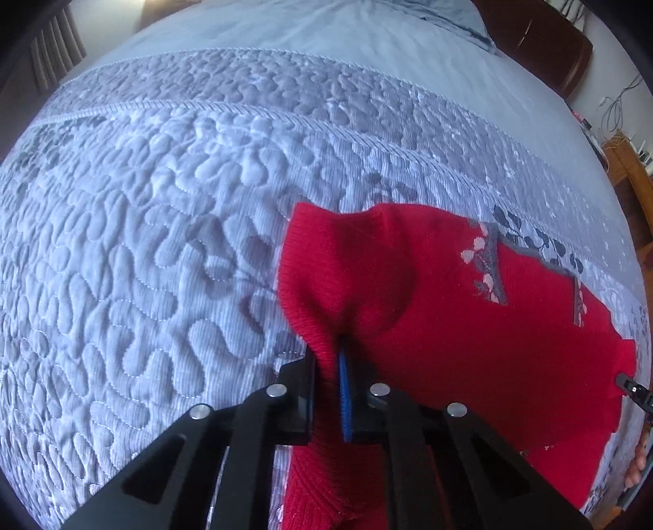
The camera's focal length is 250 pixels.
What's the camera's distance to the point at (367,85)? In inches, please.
Close to 8.8 in.
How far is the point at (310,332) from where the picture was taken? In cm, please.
It's about 11.5 cm away.
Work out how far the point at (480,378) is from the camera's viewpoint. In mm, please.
The camera is 133 mm from the point at (480,378).
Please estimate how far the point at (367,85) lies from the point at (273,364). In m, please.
Best guess: 0.295 m.
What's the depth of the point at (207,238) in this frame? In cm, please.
13.3 cm from the camera.
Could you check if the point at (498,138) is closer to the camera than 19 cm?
no
